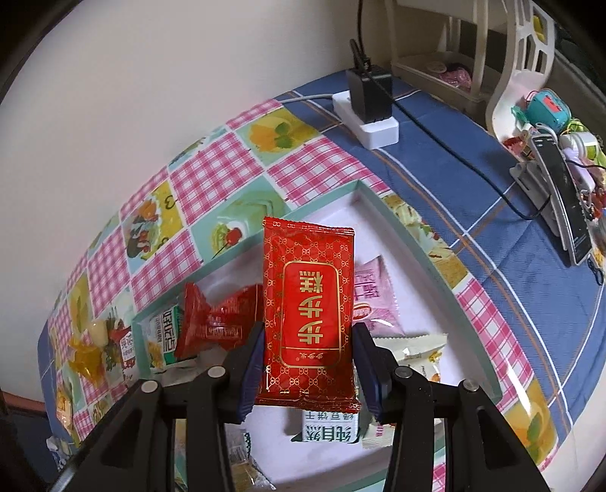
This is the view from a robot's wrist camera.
Q: Judging by the image, how wide do you think the red pouch at (x=308, y=260) is? Answer in meters. Tell me briefly.
A: About 0.047m, judging by the image.
Q: Which one's further back, the tray or the power strip? Tell me briefly.
A: the power strip
Q: Checking: how far is the pink packet at (x=375, y=306) from the red pouch at (x=308, y=260)? Answer in meters. Tell me briefly.
A: It comes to 0.059m.
